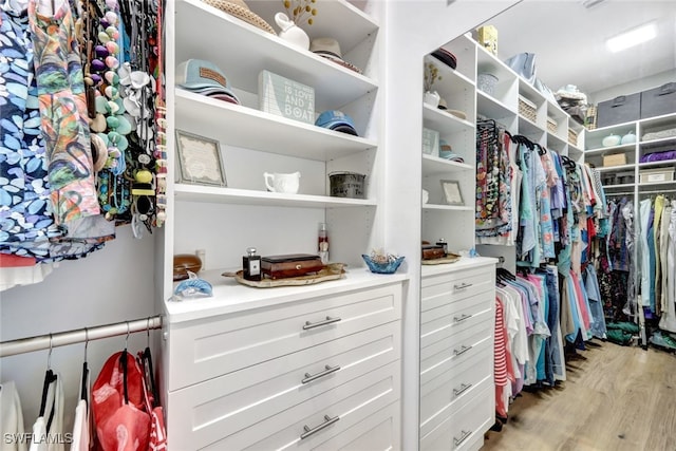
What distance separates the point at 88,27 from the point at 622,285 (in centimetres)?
168

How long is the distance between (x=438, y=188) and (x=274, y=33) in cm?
93

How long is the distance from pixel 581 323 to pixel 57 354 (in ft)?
5.99

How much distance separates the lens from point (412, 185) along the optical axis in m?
1.31

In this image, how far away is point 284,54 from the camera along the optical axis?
46.5 inches

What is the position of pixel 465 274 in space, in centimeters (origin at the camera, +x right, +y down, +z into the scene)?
(57, 22, 127)

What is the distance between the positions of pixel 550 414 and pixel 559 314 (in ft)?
1.17

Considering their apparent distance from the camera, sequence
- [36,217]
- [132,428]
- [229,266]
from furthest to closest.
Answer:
1. [229,266]
2. [132,428]
3. [36,217]

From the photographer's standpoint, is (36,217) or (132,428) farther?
(132,428)

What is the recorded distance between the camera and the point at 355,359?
112 cm

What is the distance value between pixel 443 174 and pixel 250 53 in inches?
37.7

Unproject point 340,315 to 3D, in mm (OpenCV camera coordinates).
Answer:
(10, 337, 1072)

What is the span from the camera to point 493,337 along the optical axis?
1.28m

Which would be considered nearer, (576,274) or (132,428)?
(132,428)

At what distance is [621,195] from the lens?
839 millimetres

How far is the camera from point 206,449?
0.79m

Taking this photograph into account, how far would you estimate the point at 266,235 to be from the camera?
1.50 metres

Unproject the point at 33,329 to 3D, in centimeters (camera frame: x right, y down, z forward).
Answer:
(-103, 35, 96)

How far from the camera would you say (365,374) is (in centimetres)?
115

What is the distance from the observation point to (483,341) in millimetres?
1296

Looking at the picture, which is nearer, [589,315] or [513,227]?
[589,315]

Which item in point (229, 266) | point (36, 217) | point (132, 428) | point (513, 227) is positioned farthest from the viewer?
point (229, 266)

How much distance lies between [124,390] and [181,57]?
1.21 metres
